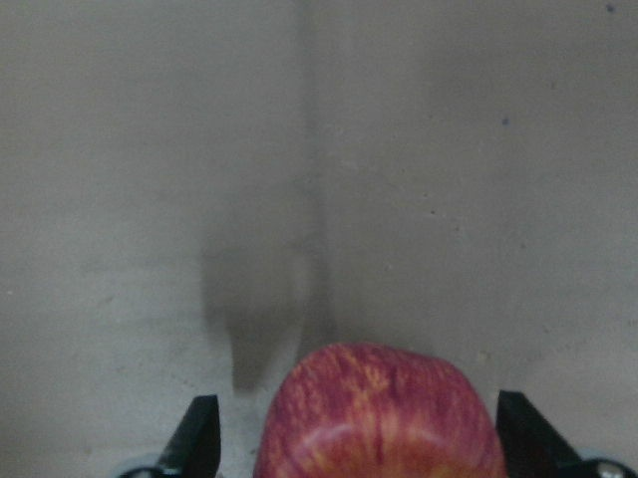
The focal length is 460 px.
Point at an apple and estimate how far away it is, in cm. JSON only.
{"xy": [362, 410], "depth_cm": 9.8}
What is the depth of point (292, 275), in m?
0.15
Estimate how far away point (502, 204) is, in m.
0.15
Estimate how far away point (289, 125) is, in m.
0.15
